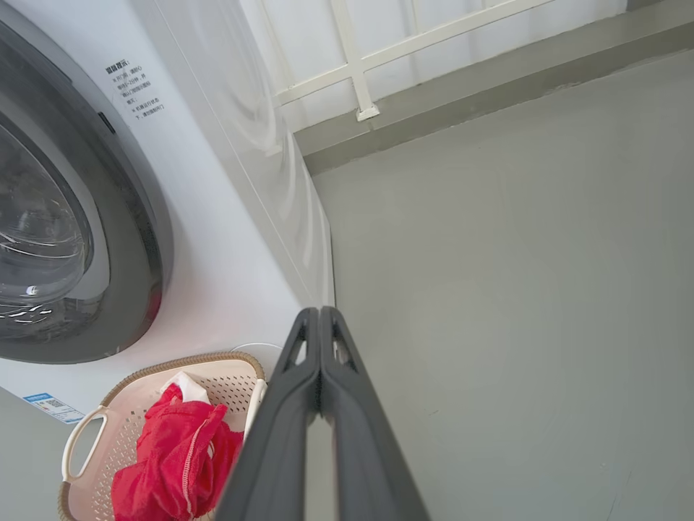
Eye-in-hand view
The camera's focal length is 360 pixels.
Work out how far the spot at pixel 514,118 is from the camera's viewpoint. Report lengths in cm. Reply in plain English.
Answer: Relative to the camera, the spot at pixel 514,118 sits at a depth of 110.5 cm.
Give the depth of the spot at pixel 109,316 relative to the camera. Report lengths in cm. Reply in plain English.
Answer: From where the picture was taken, the spot at pixel 109,316 is about 41.8 cm away.
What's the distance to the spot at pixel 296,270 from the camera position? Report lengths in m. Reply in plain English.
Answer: The distance between the lens and the spot at pixel 296,270 is 0.510 m.
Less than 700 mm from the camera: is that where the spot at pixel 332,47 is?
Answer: no
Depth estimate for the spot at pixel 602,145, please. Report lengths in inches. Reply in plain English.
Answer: The spot at pixel 602,145 appears at a camera distance of 34.3 in.
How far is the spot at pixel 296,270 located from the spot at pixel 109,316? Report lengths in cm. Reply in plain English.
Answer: From the spot at pixel 296,270 to the spot at pixel 109,316 it is 25.3 cm.
